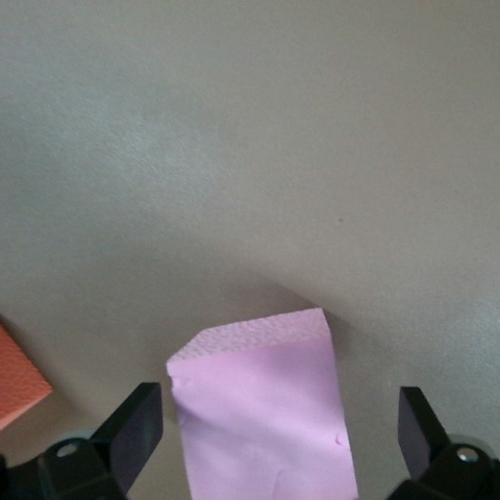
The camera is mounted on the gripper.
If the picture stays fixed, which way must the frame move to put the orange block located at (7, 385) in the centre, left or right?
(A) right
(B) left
B
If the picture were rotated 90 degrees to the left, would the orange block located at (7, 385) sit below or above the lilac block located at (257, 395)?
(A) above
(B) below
B
